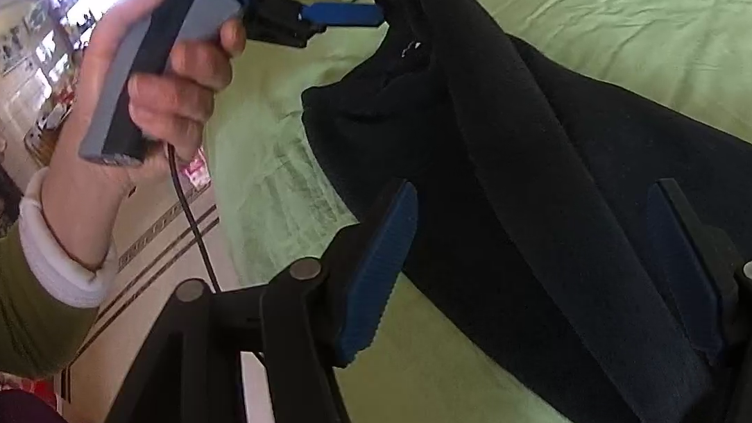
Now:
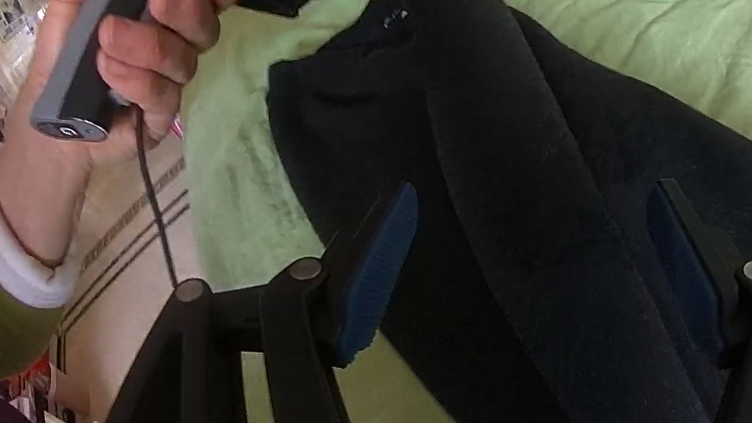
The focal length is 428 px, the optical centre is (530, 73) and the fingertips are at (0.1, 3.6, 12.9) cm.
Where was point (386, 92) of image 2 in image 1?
[405, 111]
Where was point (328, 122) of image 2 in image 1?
[361, 135]
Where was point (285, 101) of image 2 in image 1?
[318, 120]
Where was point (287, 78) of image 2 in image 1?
[318, 102]
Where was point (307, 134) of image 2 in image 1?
[342, 147]
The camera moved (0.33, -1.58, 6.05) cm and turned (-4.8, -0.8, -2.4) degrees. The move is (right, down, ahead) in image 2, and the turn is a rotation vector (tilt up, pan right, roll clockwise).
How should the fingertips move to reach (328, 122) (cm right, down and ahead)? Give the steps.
Same point in image 1: (361, 135)
Lens distortion: too large to triangulate
Estimated depth: about 24.7 cm
Right of the camera: about -12.7 cm
Down from the camera: about 3.1 cm
From the fingertips = (right, down, depth) - fingertips = (-12.7, 3.1, 24.7) - (0.1, 3.6, 12.9) = (-12.8, -0.5, 11.8) cm
Is that point where the fingertips would close? no
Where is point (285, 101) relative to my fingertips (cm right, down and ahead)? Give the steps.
Same point in image 1: (318, 120)
Lens distortion: too large to triangulate
Estimated depth: about 26.3 cm
Right of the camera: about -17.1 cm
Down from the camera: about 1.9 cm
From the fingertips = (right, down, depth) - fingertips = (-17.1, 1.9, 26.3) - (0.1, 3.6, 12.9) = (-17.2, -1.7, 13.4) cm
Is that point where the fingertips would close? no
